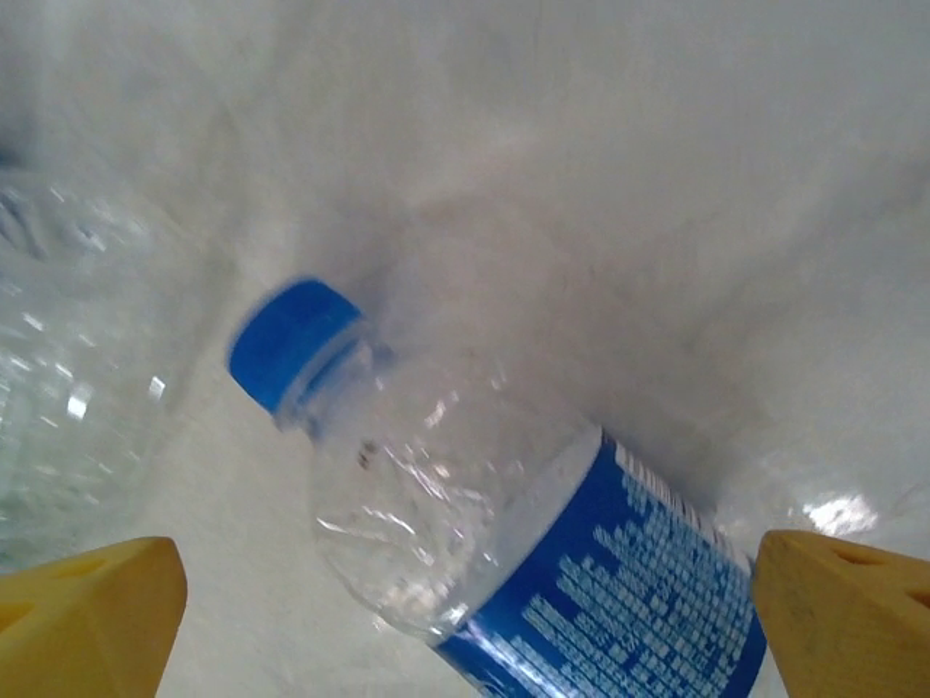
| shift to point the jaws at the blue-labelled bottle seen at (581,567) | right by 19 mm / down by 2 mm |
